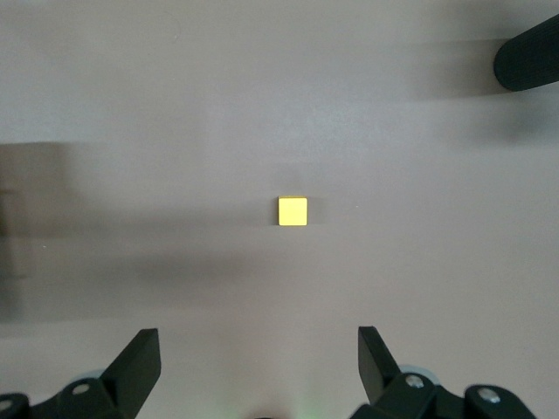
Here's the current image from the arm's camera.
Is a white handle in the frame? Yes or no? no
depth from camera for the point at (362, 307) About 27.4 inches from the camera.
Give me the depth of the point at (179, 234). 26.3 inches.
Any block in view? Yes or no? yes
